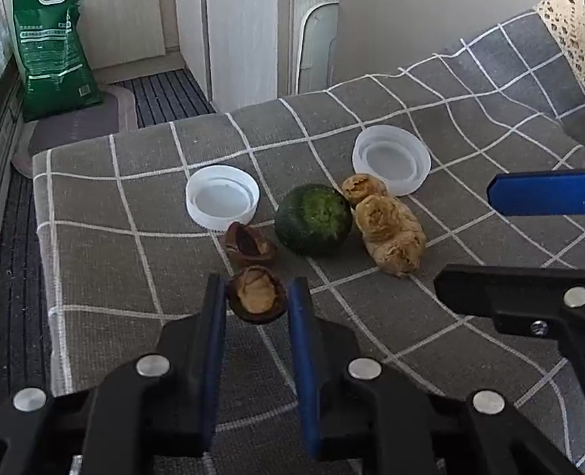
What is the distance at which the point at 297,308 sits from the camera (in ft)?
0.35

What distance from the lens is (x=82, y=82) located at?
1.10 metres

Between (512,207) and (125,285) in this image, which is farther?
(512,207)

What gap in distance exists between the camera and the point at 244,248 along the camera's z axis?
0.498 ft

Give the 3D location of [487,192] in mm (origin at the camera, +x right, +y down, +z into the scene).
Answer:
(81, -16, 157)

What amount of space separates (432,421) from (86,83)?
1344mm

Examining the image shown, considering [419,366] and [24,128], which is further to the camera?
[24,128]

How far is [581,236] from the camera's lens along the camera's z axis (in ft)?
0.56

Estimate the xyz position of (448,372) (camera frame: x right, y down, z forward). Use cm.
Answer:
(4.8, 4.2, 11.6)

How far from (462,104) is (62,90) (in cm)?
121.5

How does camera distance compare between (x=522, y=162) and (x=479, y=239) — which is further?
(x=522, y=162)

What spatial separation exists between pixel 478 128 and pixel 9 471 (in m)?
0.27

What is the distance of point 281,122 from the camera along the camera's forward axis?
8.27 inches

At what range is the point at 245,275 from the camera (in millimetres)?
129

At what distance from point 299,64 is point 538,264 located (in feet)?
1.66

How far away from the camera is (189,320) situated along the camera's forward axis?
0.10 meters

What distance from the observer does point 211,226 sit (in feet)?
0.55

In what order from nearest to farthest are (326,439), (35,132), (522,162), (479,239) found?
(326,439) → (479,239) → (522,162) → (35,132)

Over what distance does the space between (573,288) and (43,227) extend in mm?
166

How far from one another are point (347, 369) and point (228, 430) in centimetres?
4.2

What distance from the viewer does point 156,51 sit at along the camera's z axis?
127.3 centimetres

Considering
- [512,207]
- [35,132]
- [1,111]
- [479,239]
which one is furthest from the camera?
[35,132]

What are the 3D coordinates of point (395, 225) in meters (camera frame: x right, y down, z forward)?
(0.038, -0.004, 0.152)
